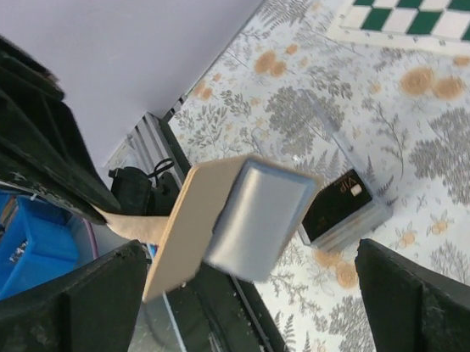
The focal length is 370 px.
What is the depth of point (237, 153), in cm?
61.6
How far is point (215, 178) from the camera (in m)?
0.232
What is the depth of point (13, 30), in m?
0.632
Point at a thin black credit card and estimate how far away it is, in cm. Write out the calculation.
Pixel: (343, 198)
Edge pixels: (303, 224), (363, 183)
Size in the image = sqrt((363 - 303)**2 + (224 - 183)**2) = 73 px
True size ~ 8.3 cm
Depth = focal length * true size / size in the image = 370 * 8.3 / 73 = 42.1 cm
